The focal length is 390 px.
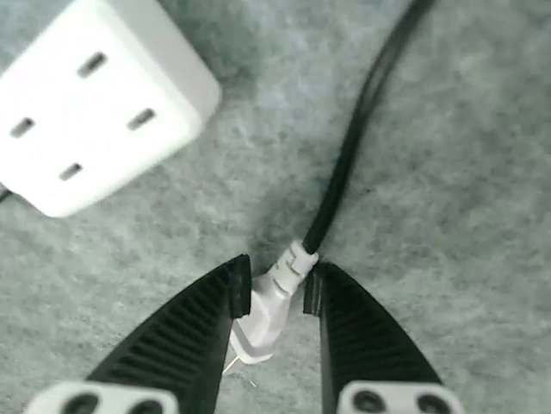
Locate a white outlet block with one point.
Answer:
(94, 103)

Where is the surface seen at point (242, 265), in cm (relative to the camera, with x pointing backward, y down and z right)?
(-12.2, 1.9, -0.9)

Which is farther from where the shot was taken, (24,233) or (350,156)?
(24,233)

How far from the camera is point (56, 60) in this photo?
0.079 m

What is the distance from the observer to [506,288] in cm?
12.5

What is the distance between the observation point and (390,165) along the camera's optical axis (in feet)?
0.348

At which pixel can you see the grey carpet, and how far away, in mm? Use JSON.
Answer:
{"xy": [447, 172], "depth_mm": 106}

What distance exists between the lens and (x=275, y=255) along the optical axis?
13.3 centimetres

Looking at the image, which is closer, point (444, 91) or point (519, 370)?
point (444, 91)

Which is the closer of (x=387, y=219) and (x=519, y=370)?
(x=387, y=219)

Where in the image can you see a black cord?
[353, 146]

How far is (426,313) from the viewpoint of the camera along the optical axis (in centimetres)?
13.5

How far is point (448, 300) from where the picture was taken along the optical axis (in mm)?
131

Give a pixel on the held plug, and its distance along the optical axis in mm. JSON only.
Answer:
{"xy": [263, 315], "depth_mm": 130}

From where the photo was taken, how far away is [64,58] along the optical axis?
79 millimetres

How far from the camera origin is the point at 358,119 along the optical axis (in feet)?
0.325

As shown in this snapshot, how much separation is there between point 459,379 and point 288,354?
0.222ft

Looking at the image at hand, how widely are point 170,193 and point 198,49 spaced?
4.5 centimetres

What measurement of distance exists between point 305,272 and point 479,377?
0.086 meters

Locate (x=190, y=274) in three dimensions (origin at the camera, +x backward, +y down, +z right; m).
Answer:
(-0.140, 0.026, -0.029)

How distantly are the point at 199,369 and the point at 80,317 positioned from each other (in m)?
0.096
